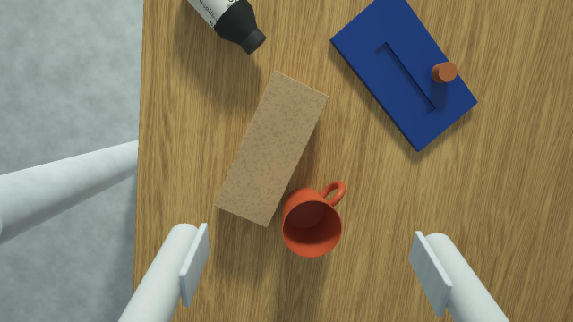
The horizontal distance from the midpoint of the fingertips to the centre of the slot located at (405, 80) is 0.189 m.
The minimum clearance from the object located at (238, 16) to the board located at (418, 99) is 0.082 m.
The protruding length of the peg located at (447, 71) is 0.018 m.
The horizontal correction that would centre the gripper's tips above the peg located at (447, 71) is 0.234 m.
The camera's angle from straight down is 10°.
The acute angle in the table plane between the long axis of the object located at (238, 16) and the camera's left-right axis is 48°.
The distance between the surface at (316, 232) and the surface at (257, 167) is 0.123 m.
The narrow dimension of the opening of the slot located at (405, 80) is 0.019 m.
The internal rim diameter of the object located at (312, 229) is 0.068 m.
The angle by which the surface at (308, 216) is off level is 0°.
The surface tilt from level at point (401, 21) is 0°.
